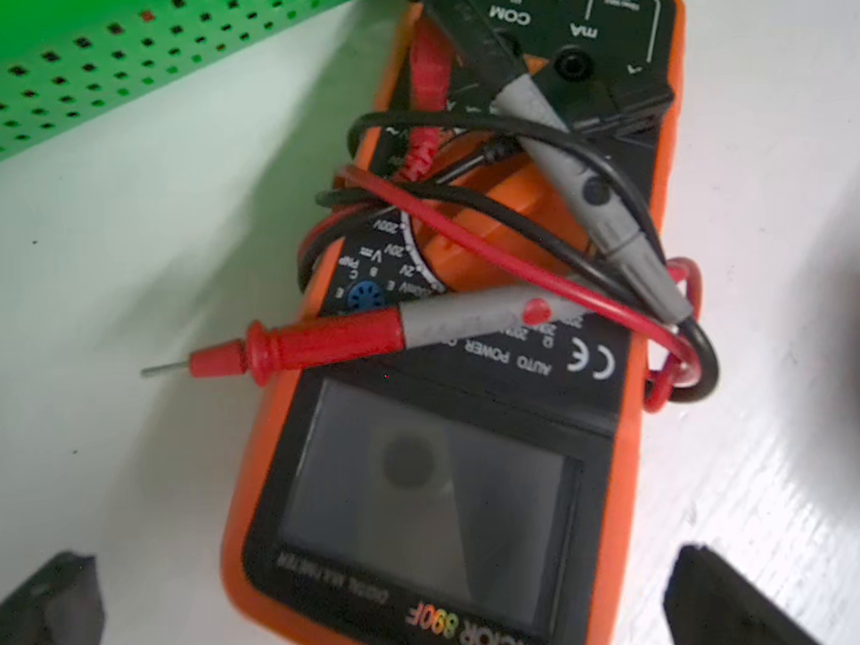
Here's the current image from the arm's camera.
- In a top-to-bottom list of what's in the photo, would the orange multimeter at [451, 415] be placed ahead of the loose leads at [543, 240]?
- No.
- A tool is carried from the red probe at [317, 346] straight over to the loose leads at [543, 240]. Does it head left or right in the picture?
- Right.
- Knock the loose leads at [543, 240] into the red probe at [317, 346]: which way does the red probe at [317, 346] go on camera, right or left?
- Left.
